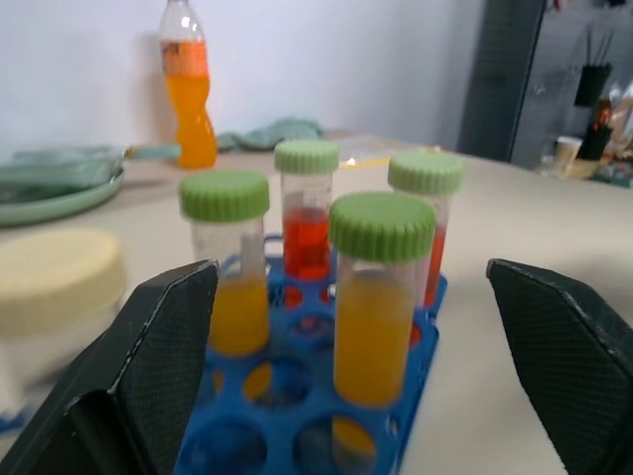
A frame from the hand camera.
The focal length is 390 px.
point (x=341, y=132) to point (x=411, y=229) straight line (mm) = 763
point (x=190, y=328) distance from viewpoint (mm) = 82
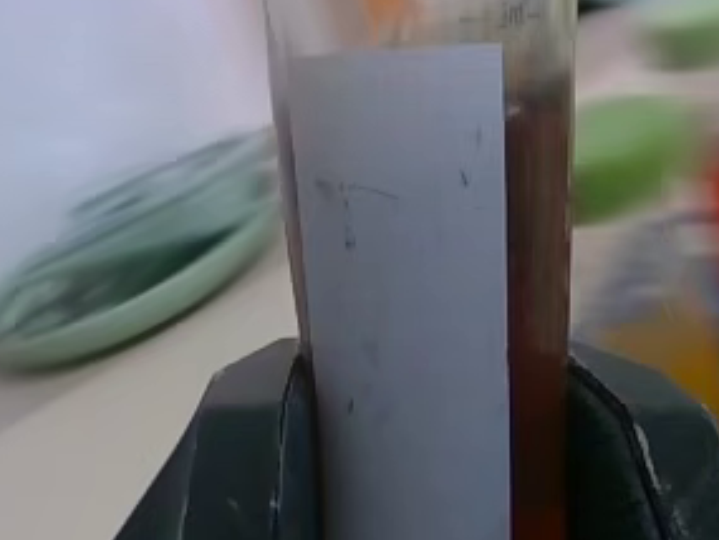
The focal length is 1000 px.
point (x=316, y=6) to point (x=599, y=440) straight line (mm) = 40
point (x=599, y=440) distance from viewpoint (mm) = 78
